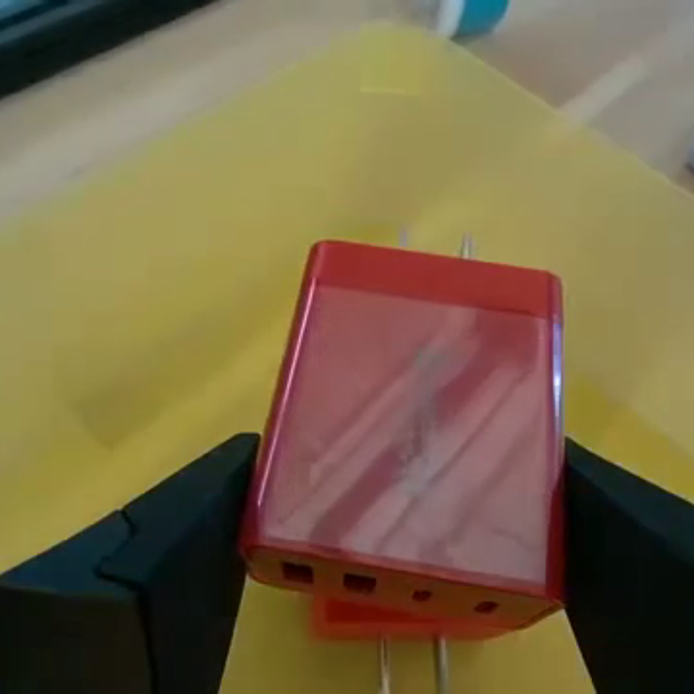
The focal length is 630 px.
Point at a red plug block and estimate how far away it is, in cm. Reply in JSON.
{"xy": [403, 513], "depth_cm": 8.4}
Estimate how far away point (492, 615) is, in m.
0.088
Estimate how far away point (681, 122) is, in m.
0.270
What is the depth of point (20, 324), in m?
0.189
